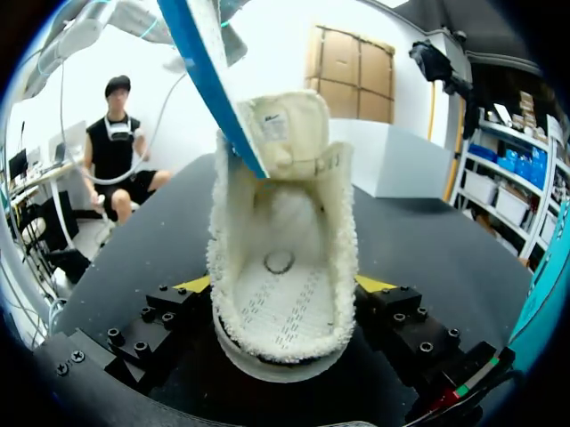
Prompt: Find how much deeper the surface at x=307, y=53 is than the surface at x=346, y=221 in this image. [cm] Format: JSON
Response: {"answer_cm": 103.7}

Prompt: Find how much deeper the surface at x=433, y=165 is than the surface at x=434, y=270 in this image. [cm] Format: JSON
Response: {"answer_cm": 19.8}

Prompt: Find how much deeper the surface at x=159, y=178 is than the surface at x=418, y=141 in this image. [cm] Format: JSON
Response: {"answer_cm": 80.1}

